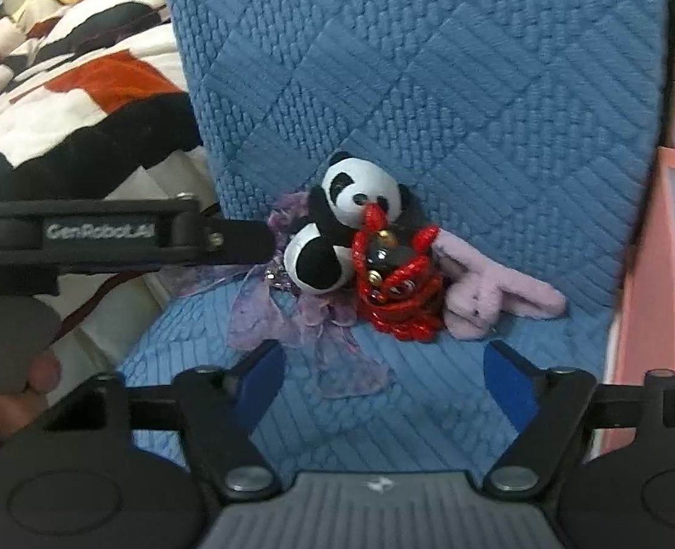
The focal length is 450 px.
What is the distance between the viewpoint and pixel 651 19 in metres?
0.15

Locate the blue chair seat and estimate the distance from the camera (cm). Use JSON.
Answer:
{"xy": [425, 412], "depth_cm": 26.7}

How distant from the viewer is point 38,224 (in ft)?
0.44

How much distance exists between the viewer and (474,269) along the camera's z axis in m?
0.29

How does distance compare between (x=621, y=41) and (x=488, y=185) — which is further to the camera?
(x=488, y=185)

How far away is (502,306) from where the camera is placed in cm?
29.5

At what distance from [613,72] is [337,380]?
25.0 cm

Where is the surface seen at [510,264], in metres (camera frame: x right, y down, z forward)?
(0.119, -0.006, 0.298)

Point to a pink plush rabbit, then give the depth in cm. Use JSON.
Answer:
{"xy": [498, 299], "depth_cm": 27.5}

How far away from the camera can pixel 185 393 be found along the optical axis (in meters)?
0.09

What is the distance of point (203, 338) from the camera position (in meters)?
0.35

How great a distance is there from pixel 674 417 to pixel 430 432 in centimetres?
19.9

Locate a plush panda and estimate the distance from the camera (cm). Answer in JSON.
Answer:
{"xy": [342, 229], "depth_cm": 30.2}

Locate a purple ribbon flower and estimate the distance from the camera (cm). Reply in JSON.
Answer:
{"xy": [315, 327], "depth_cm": 33.1}

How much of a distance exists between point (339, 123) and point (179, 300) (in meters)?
0.21

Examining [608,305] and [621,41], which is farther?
[608,305]

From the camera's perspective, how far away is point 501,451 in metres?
0.23

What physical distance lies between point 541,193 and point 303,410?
0.669 ft

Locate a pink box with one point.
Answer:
[644, 302]

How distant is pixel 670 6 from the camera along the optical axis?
0.557 ft

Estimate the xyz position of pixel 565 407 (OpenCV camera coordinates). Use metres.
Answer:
(0.041, 0.026, 0.073)

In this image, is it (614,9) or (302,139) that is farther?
(302,139)
